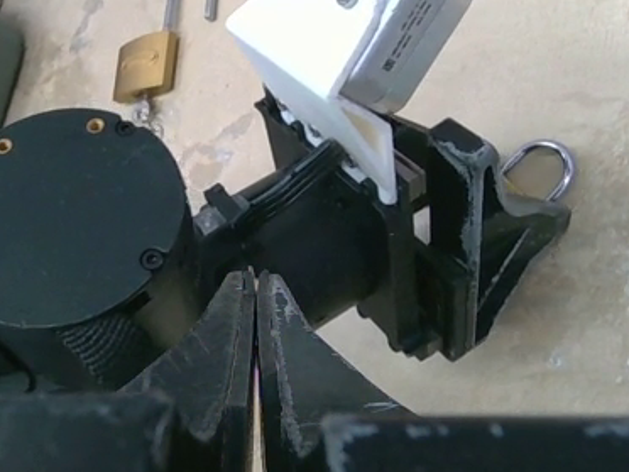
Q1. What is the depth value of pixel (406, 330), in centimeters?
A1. Close to 24.7 centimeters.

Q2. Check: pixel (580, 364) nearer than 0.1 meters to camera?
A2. no

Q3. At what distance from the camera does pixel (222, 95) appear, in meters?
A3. Approximately 0.449 meters.

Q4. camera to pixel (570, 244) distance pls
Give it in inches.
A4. It's about 11.8 inches away.

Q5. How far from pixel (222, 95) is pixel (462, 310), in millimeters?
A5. Somewhere around 270 millimeters.

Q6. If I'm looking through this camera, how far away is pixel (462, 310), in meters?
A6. 0.238 meters.

